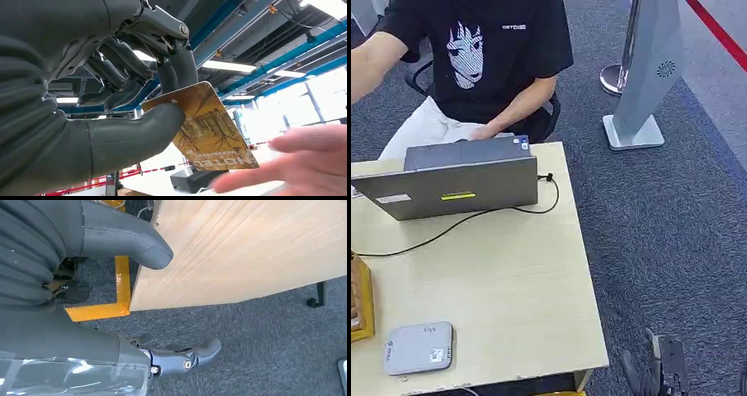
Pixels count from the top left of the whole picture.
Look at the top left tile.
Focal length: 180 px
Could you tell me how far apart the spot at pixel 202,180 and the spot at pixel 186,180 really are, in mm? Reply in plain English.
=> Straight-line distance, the spot at pixel 202,180 to the spot at pixel 186,180: 40 millimeters.
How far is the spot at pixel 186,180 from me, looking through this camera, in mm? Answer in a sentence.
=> The camera is separated from the spot at pixel 186,180 by 451 millimeters.
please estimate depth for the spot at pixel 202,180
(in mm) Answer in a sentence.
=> In this image, the depth of the spot at pixel 202,180 is roughly 448 millimeters.
